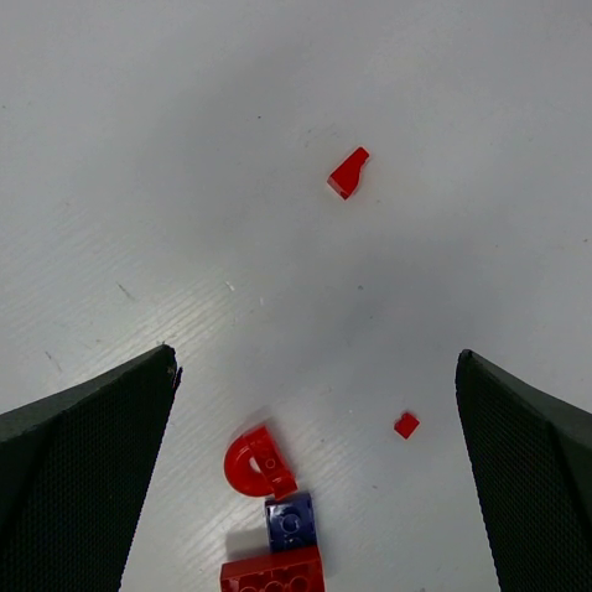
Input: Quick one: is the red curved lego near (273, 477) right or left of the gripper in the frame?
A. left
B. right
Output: A. left
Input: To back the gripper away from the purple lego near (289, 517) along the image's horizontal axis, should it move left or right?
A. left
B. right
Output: B. right
